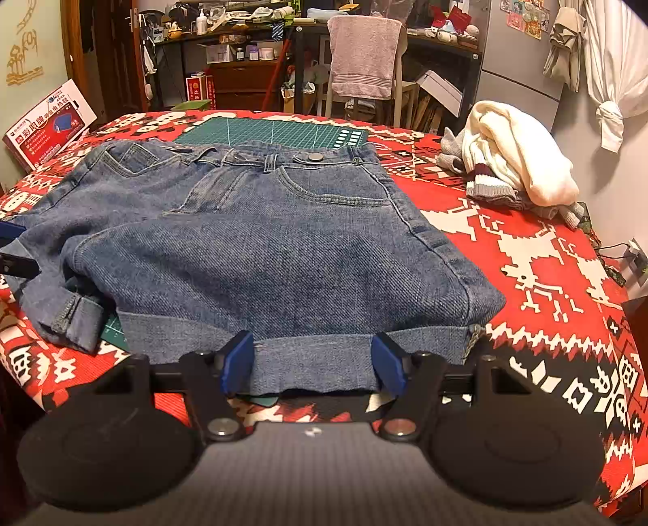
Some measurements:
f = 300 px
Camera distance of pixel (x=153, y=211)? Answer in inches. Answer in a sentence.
The depth of pixel (x=153, y=211) is 10 in.
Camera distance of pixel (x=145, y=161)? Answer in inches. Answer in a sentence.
The depth of pixel (x=145, y=161) is 13 in.
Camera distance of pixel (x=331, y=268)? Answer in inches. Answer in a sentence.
The depth of pixel (x=331, y=268) is 7 in.
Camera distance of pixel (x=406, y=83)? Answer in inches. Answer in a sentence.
The depth of pixel (x=406, y=83) is 49 in.
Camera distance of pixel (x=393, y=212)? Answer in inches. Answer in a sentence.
The depth of pixel (x=393, y=212) is 11 in.
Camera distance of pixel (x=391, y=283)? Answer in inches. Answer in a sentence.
The depth of pixel (x=391, y=283) is 7 in.
